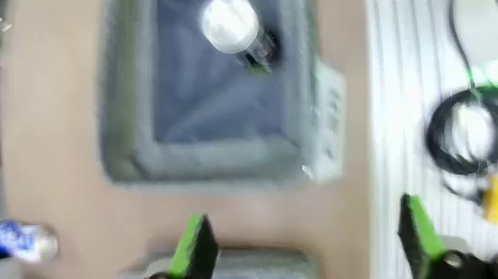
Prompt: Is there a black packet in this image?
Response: nope

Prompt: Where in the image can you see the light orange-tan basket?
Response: light orange-tan basket not visible

Prompt: What's the distance to the basket @ (130, 74) from the camera position?
Response: 37.8 cm

